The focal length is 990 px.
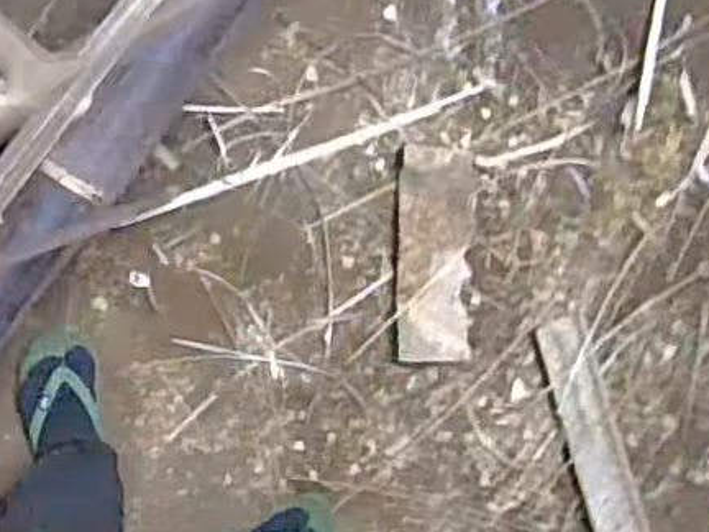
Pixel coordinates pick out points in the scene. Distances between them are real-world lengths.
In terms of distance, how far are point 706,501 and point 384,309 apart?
55.7 centimetres

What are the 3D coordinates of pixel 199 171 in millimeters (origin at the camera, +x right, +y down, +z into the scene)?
(-207, -125, 1322)

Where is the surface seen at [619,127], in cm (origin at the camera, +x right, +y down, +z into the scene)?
(36.7, -19.1, 144.5)

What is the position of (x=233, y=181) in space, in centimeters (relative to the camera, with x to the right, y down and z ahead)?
(-16.2, -11.2, 132.9)

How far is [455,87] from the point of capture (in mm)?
1404

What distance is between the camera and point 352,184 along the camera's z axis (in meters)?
1.374

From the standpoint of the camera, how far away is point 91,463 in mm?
1264

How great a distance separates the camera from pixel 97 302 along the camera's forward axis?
1.308 m

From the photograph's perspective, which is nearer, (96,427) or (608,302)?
(96,427)

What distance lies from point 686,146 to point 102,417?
0.900 metres

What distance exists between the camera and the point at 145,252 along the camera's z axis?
1321mm

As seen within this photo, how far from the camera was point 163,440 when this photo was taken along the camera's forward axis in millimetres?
1339

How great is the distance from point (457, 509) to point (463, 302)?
0.960 feet

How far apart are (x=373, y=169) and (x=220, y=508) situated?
0.511 meters

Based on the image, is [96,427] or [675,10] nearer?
[96,427]

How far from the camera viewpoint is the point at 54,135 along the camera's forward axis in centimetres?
97.1

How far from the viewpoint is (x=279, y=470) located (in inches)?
53.77

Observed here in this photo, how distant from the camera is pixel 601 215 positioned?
1442 millimetres

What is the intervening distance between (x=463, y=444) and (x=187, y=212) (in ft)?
1.645

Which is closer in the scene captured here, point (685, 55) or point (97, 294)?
point (97, 294)

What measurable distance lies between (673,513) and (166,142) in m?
0.890
